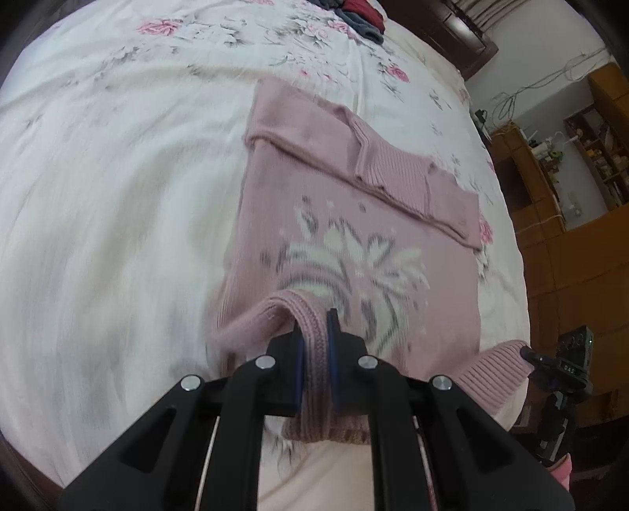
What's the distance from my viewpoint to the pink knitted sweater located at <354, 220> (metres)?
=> ~0.292 metres.
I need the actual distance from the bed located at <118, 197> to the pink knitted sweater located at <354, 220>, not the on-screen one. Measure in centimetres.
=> ~25.9 centimetres.
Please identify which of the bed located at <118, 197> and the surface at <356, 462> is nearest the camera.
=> The bed located at <118, 197>.
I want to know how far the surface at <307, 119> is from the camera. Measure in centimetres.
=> ~31.2 centimetres.
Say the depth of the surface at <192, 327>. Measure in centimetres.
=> ~15.8 centimetres.
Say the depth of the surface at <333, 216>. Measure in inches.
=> ~10.9 inches.
